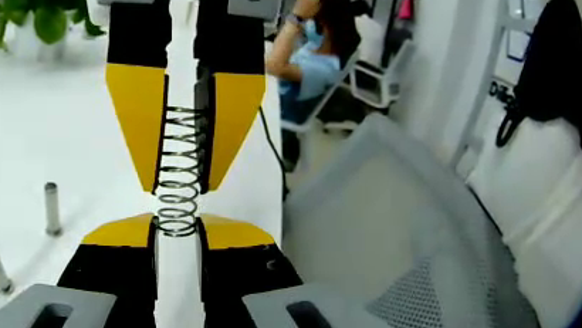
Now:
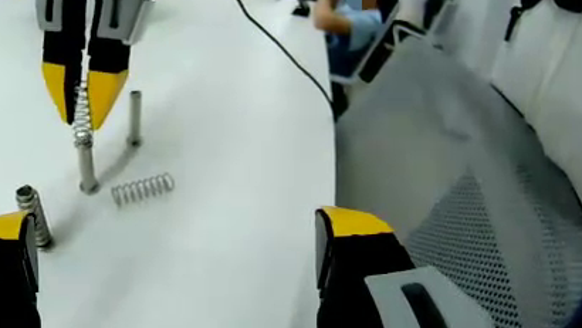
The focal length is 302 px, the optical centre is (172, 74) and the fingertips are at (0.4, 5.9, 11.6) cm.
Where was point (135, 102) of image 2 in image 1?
[52, 195]
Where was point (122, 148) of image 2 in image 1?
[43, 239]
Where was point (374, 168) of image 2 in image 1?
[323, 252]
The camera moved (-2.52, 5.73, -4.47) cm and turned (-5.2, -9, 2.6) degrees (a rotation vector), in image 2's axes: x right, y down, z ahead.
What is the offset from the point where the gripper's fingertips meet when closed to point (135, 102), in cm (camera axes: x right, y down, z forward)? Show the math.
Match in image 1: (52, 195)
Lens distortion: too large to triangulate
Estimated depth ≈ 29.3 cm
Right of the camera = (x − centre x) × depth ÷ focal length = (135 − 172) × 29.3 ÷ 302 = -3.6 cm
Down from the camera = (y − centre y) × depth ÷ focal length = (102 − 74) × 29.3 ÷ 302 = 2.7 cm
From the fingertips = (right, down, depth) − fingertips = (-3.6, 2.7, 29.3) − (0.4, 5.9, 11.6) = (-4.0, -3.2, 17.7) cm
Between the fingers? no
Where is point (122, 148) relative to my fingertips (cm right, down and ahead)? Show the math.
Match in image 1: (43, 239)
Lens distortion: too large to triangulate
Estimated depth ≈ 30.6 cm
Right of the camera ≈ -5.2 cm
Down from the camera ≈ 7.7 cm
From the fingertips = (right, down, depth) − fingertips = (-5.2, 7.7, 30.6) − (0.4, 5.9, 11.6) = (-5.6, 1.8, 19.0) cm
Between the fingers? no
